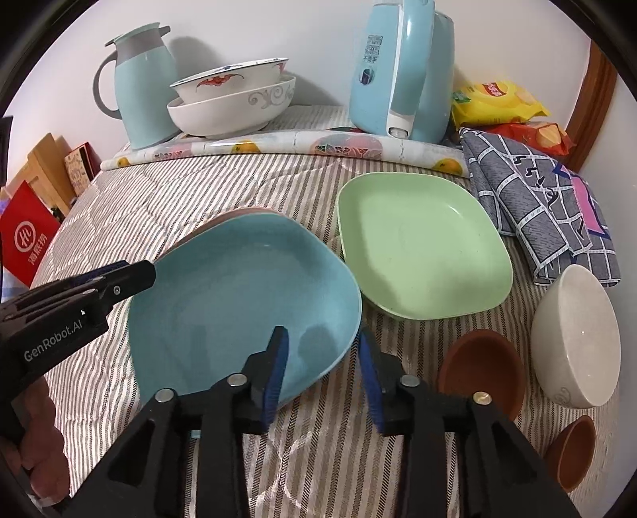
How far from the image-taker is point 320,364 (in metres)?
0.129

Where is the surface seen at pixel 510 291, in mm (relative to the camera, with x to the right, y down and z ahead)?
(172, 18, 177)

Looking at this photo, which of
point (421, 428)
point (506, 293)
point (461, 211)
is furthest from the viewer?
point (461, 211)

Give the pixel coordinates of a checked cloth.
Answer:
(546, 203)

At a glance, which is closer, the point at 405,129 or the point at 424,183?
the point at 424,183

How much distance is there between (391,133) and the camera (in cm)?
25.9

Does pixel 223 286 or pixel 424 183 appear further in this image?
pixel 424 183

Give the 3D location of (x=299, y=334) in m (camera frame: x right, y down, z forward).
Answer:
(-0.014, 0.039, 0.147)

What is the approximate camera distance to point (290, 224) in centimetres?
16.4

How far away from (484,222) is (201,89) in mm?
347

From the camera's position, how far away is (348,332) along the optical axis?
126mm

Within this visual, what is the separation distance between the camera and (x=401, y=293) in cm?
17.8

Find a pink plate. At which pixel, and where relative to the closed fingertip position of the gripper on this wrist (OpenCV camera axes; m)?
[235,213], offset (-0.066, -0.079, 0.041)

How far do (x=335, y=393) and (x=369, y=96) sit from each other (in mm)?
319

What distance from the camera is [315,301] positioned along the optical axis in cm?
15.2

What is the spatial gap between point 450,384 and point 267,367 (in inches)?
4.45

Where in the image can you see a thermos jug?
(143,92)

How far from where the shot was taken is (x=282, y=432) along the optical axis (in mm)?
127

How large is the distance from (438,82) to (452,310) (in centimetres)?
26.5

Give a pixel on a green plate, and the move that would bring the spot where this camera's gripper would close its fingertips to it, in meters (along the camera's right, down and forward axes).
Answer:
[422,243], offset (0.087, -0.061, 0.075)

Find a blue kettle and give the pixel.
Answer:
[402, 68]

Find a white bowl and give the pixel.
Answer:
(577,335)

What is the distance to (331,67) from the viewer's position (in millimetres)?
316
